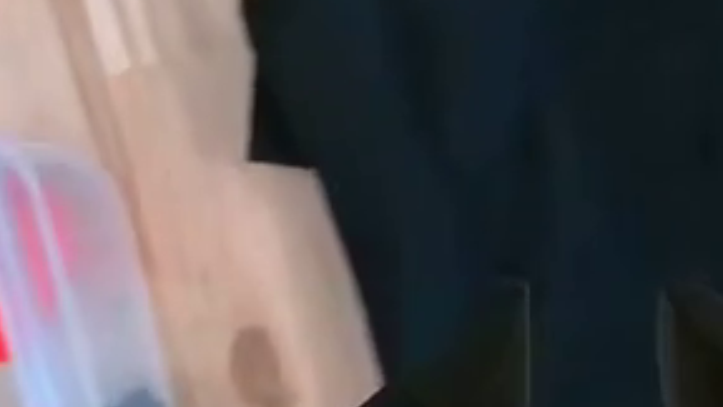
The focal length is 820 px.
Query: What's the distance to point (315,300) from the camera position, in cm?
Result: around 28.1cm
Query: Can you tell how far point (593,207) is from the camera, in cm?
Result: around 24.8cm
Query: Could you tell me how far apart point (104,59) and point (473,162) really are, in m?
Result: around 0.128m
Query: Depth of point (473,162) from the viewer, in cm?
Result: around 25.0cm
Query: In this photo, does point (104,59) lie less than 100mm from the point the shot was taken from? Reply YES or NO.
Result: NO
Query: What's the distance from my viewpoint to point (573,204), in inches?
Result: around 9.8in
